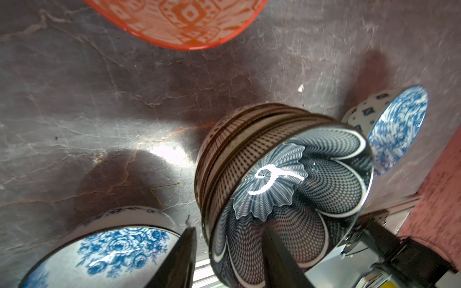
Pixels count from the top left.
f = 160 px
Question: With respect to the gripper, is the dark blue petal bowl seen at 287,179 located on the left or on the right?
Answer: Right.

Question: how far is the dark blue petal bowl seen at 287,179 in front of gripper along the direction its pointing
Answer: Approx. 4.9 centimeters.

